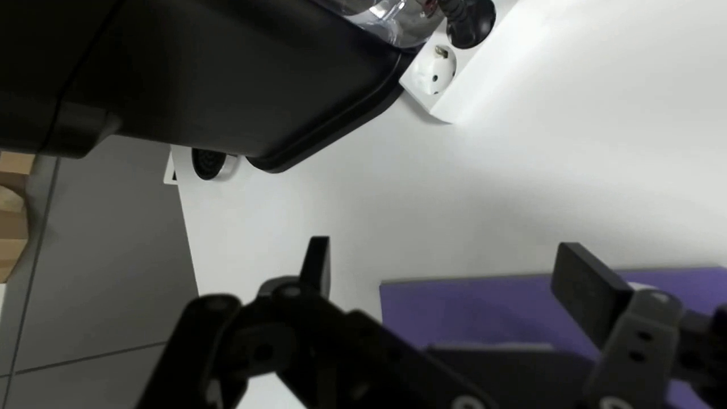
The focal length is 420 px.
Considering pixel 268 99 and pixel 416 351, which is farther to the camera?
pixel 268 99

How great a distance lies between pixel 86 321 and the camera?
4.504 ft

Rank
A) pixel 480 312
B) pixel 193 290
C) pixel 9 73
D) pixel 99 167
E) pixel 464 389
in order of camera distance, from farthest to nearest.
pixel 193 290, pixel 99 167, pixel 480 312, pixel 9 73, pixel 464 389

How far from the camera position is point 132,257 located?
53.54 inches

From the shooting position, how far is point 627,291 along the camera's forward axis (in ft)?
0.406

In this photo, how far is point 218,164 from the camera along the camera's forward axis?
545 millimetres

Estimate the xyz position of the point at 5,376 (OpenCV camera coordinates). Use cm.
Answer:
(-111.5, 52.5, 129.2)

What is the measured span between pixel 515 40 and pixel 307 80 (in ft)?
0.545

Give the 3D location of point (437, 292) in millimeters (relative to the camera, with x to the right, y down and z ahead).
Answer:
(62, 75, 362)

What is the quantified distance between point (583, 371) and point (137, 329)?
1749 mm

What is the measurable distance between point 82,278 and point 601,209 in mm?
1451

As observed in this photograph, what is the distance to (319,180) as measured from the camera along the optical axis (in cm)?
45.7

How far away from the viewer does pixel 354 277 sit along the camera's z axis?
0.422 meters

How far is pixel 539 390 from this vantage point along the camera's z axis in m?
0.084

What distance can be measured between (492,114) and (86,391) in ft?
5.926

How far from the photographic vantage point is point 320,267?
0.131m

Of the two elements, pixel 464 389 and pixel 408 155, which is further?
pixel 408 155
